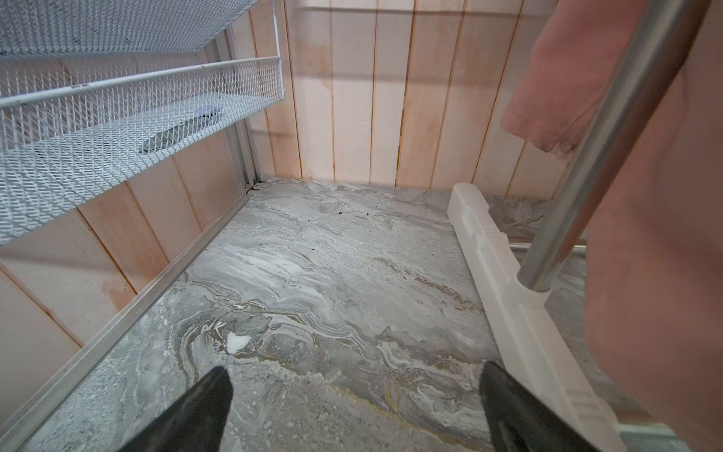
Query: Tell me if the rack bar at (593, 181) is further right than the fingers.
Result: yep
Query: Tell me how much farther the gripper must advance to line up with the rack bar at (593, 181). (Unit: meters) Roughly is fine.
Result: 0.07
